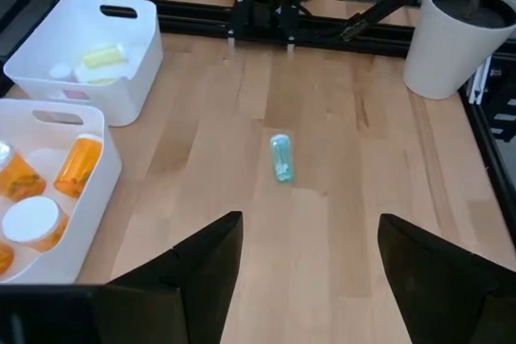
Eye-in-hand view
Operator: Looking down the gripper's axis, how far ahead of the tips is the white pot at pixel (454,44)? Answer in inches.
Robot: Close to 14.6 in.
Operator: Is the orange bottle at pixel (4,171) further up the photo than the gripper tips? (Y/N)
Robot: Y.
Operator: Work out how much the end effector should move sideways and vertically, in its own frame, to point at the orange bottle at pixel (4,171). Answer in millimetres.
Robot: Move the gripper 300 mm left and 49 mm down.
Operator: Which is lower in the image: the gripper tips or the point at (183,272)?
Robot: The point at (183,272) is lower in the image.
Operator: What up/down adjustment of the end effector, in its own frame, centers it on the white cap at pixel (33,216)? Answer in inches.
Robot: The up/down offset of the white cap at pixel (33,216) from the tool axis, in the end effector's frame, is 3.1 in down.
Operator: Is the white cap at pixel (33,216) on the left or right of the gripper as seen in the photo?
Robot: Looks like left.
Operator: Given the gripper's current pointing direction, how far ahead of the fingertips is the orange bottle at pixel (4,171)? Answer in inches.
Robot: Still 7.9 in.
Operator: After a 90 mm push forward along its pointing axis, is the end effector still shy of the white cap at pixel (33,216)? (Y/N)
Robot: Y.
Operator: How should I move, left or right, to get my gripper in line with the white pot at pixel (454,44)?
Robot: Looks like right.
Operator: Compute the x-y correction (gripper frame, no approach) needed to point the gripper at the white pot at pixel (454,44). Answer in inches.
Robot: To line the gripper up with the white pot at pixel (454,44) in its own frame, it should move 9.0 in right and 3.2 in up.
